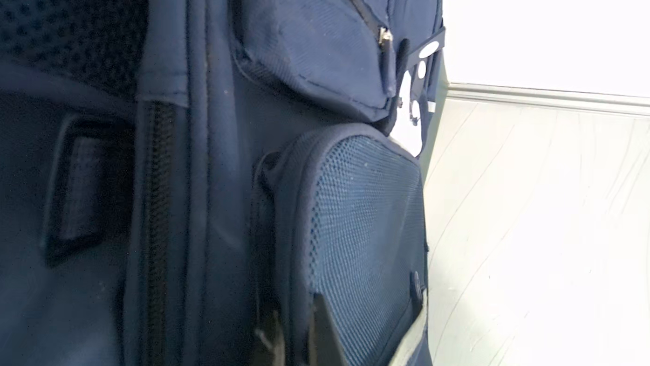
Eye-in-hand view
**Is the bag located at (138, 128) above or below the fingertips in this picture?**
The bag located at (138, 128) appears above the fingertips in the picture.

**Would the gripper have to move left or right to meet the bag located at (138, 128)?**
Left, judging by the image.

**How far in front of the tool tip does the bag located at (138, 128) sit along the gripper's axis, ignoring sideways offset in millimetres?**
About 10 mm, forward only.

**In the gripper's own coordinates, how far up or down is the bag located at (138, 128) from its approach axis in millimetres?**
56 mm up.

